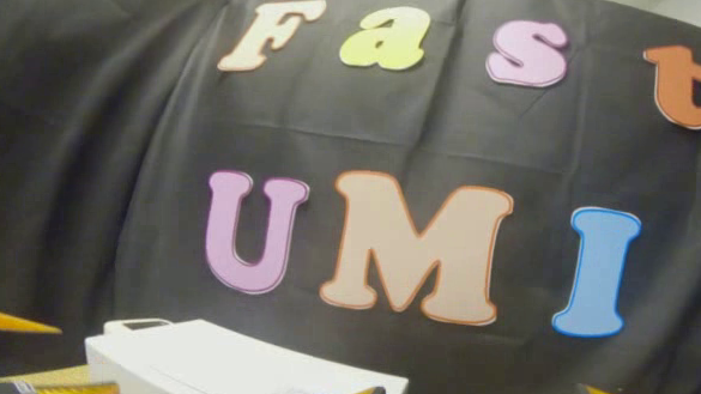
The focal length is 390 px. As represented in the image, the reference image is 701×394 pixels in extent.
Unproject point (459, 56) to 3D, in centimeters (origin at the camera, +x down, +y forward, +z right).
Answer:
(-40.1, 87.6, 24.4)

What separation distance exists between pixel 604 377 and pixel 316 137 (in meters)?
0.90

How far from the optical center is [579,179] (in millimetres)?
702

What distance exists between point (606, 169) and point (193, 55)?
127.2 cm

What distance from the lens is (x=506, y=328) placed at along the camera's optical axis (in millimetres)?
680

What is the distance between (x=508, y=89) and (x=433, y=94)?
0.584ft

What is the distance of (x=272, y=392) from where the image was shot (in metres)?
0.44

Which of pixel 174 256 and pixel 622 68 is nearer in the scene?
pixel 622 68

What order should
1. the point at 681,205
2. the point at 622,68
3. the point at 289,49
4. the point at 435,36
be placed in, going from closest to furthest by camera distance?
1. the point at 681,205
2. the point at 622,68
3. the point at 435,36
4. the point at 289,49

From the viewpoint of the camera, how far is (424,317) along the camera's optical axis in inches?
28.91

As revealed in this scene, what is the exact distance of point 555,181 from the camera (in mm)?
720

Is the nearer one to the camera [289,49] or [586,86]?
[586,86]

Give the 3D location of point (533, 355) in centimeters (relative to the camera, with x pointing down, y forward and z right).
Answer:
(36.7, 65.0, 35.1)

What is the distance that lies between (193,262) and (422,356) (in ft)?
2.07

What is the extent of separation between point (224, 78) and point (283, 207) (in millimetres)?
528

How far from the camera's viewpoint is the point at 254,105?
1.00 metres

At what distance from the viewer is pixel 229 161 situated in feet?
3.21

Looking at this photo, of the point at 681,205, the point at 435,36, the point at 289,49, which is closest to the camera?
the point at 681,205

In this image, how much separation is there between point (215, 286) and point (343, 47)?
0.76m

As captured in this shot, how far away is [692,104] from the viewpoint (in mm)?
634

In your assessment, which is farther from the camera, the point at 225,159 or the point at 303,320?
the point at 225,159

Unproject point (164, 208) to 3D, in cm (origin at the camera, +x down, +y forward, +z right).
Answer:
(2.4, 101.6, -55.0)

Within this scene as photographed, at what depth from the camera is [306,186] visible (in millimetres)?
882
